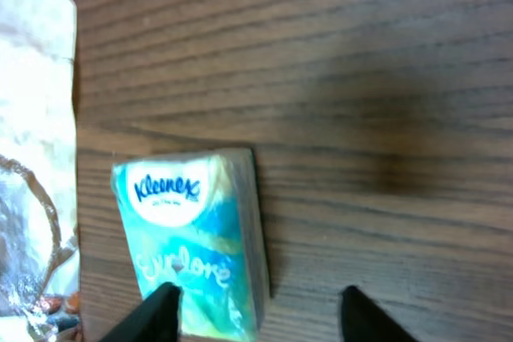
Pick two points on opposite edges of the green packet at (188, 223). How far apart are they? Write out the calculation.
Actual size ≈ 7.4 cm
Endpoints: (180, 155), (203, 336)
Size in pixels = √((203 − 180)² + (336 − 155)²) = 182 px
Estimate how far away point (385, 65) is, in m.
0.11
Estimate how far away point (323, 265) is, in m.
0.14
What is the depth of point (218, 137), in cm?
13.9
